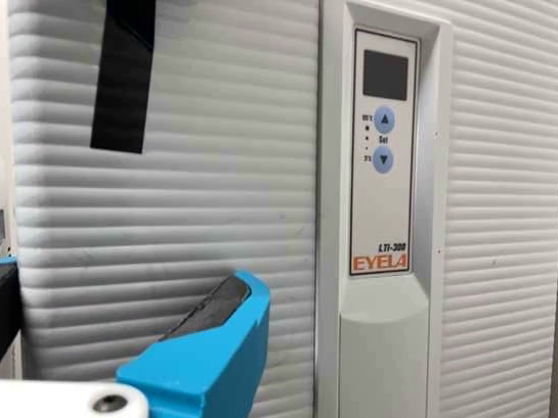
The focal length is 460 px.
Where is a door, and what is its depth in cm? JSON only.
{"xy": [182, 183], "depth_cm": 14.9}
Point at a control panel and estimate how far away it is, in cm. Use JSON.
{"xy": [382, 152], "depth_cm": 18.6}
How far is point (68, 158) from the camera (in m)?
0.13
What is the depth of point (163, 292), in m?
0.15
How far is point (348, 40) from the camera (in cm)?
17.3
